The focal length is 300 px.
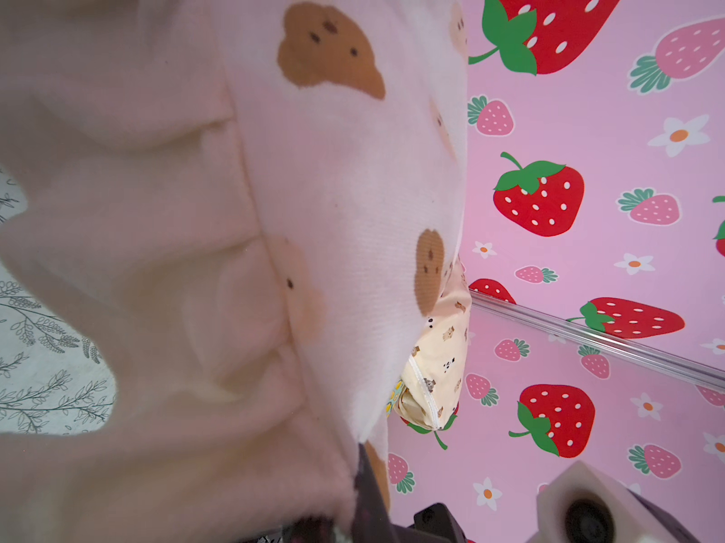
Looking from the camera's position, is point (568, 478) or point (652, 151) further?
point (652, 151)

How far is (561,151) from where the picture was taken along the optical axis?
566mm

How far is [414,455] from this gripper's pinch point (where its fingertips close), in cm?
81.6

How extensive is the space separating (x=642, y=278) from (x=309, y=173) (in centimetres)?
84.5

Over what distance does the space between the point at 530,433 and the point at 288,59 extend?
929 millimetres

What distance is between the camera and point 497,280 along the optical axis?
35.39 inches

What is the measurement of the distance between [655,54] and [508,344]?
0.67 m

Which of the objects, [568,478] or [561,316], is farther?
[561,316]

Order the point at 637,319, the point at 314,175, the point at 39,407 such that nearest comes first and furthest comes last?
1. the point at 314,175
2. the point at 39,407
3. the point at 637,319

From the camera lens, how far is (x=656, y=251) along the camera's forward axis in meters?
0.62

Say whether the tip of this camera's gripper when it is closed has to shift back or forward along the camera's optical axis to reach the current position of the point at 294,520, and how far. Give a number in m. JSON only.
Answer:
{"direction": "back", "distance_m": 0.028}

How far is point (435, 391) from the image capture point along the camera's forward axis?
1.965ft

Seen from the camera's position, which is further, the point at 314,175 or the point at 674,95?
the point at 674,95

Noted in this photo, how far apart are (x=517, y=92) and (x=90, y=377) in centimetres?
66.1

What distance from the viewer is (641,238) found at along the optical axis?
0.61 meters

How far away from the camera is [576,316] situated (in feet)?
2.79

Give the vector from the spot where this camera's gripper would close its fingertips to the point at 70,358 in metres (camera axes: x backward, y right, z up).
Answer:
(-0.101, -0.194, -0.003)

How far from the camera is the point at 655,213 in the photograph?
565 millimetres

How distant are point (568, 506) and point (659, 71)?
56.3 cm

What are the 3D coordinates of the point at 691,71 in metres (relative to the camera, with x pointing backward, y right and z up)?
(-0.421, 0.421, 0.241)

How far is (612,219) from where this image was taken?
24.05 inches

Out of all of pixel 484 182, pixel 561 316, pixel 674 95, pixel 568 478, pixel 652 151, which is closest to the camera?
pixel 568 478

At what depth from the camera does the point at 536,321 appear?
0.91 metres

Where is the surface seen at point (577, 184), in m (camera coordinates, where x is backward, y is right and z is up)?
(-0.595, 0.400, 0.152)

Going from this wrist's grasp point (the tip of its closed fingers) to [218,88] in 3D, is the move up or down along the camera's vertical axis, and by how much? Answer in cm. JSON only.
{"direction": "up", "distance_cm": 10.2}

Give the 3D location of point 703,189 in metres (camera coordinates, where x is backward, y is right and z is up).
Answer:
(-0.507, 0.531, 0.120)

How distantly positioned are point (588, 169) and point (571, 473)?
60.6cm
